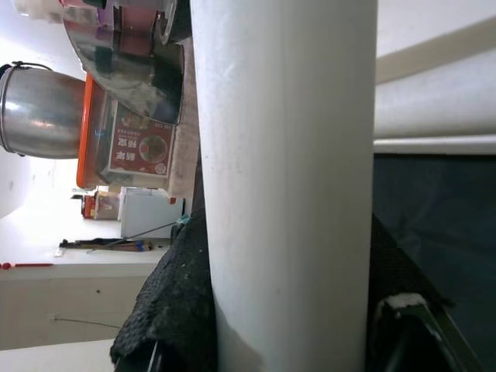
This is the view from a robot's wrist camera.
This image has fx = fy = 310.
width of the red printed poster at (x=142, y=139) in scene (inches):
6.6
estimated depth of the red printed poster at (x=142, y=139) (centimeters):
94.7
